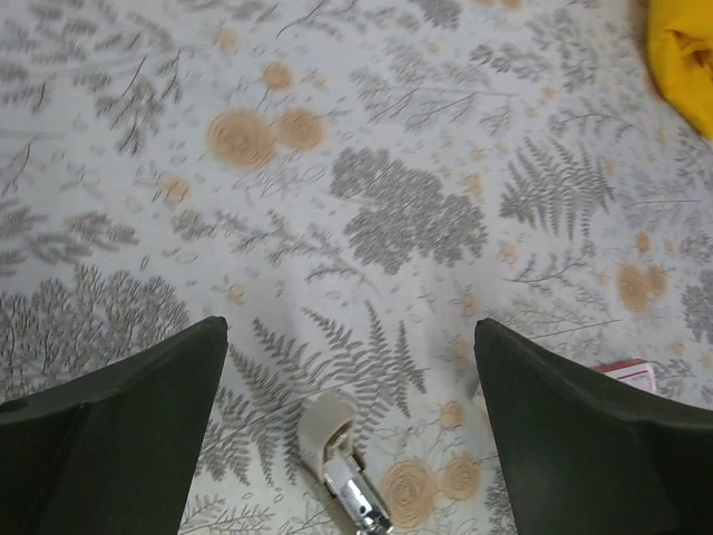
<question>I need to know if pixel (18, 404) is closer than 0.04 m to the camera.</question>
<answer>no</answer>
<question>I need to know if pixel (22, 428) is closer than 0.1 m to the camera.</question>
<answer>yes</answer>
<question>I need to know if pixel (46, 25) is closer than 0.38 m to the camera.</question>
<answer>yes</answer>
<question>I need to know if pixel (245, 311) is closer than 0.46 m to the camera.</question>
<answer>yes</answer>
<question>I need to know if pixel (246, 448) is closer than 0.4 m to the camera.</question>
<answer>yes</answer>
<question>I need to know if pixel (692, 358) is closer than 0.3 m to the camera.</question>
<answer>no</answer>
